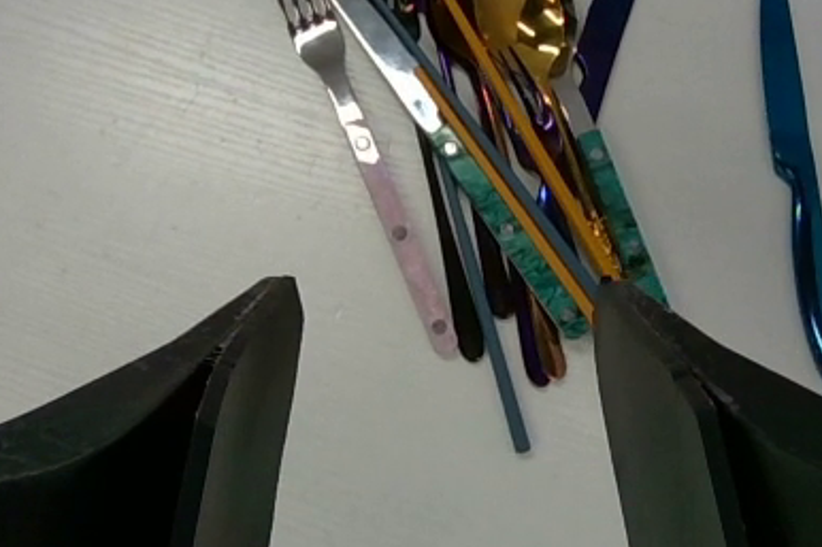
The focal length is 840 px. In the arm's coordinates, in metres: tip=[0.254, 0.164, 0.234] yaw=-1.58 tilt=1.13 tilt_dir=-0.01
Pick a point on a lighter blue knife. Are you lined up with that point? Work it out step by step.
Lighter blue knife: at (795, 162)
Where the gripper would land if it went straight down: (442, 366)
Error right in the image ≈ 0.166 m
Error up in the image ≈ 0.094 m
Image right, in the arm's axes = (cos(yaw), sin(yaw)) = (cos(-1.58), sin(-1.58)) = (-0.009, -1.000)
Image up, in the arm's axes = (-sin(yaw), cos(yaw)) = (1.000, -0.009)
Move = error right × image right + error up × image up = 0.166 × (-0.009, -1.000) + 0.094 × (1.000, -0.009) = (0.093, -0.167) m
New position = tip + move = (0.254, 0.164) + (0.093, -0.167) = (0.347, -0.003) m
Length of the move = √(0.093² + (-0.167)²) = 0.191 m
Lined up (within 0.02 m)? 0.191 ≥ 0.02, so no
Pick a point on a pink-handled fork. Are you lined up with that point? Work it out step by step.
Pink-handled fork: at (354, 120)
Where the gripper would land if it went straight down: (442, 366)
Error right in the image ≈ -0.042 m
Error up in the image ≈ 0.115 m
Image right, in the arm's axes = (cos(yaw), sin(yaw)) = (cos(-1.58), sin(-1.58)) = (-0.009, -1.000)
Image up, in the arm's axes = (-sin(yaw), cos(yaw)) = (1.000, -0.009)
Move = error right × image right + error up × image up = -0.042 × (-0.009, -1.000) + 0.115 × (1.000, -0.009) = (0.115, 0.041) m
New position = tip + move = (0.254, 0.164) + (0.115, 0.041) = (0.369, 0.205) m
Length of the move = √(0.115² + 0.041²) = 0.122 m
Lined up (within 0.02 m)? 0.122 ≥ 0.02, so no
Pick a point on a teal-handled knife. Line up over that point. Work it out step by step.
Teal-handled knife: at (482, 184)
Where the gripper would land if it went straight down: (442, 366)
Error right in the image ≈ 0.018 m
Error up in the image ≈ 0.081 m
Image right, in the arm's axes = (cos(yaw), sin(yaw)) = (cos(-1.58), sin(-1.58)) = (-0.009, -1.000)
Image up, in the arm's axes = (-sin(yaw), cos(yaw)) = (1.000, -0.009)
Move = error right × image right + error up × image up = 0.018 × (-0.009, -1.000) + 0.081 × (1.000, -0.009) = (0.081, -0.019) m
New position = tip + move = (0.254, 0.164) + (0.081, -0.019) = (0.335, 0.145) m
Length of the move = √(0.081² + (-0.019)²) = 0.083 m
Lined up already (within 0.02 m)? 0.083 ≥ 0.02, so no
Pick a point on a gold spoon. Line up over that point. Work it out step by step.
Gold spoon: at (527, 13)
Where the gripper would land if it went straight down: (442, 366)
Error right in the image ≈ 0.039 m
Error up in the image ≈ 0.158 m
Image right, in the arm's axes = (cos(yaw), sin(yaw)) = (cos(-1.58), sin(-1.58)) = (-0.009, -1.000)
Image up, in the arm's axes = (-sin(yaw), cos(yaw)) = (1.000, -0.009)
Move = error right × image right + error up × image up = 0.039 × (-0.009, -1.000) + 0.158 × (1.000, -0.009) = (0.158, -0.040) m
New position = tip + move = (0.254, 0.164) + (0.158, -0.040) = (0.412, 0.124) m
Length of the move = √(0.158² + (-0.040)²) = 0.163 m
Lined up already (within 0.02 m)? 0.163 ≥ 0.02, so no
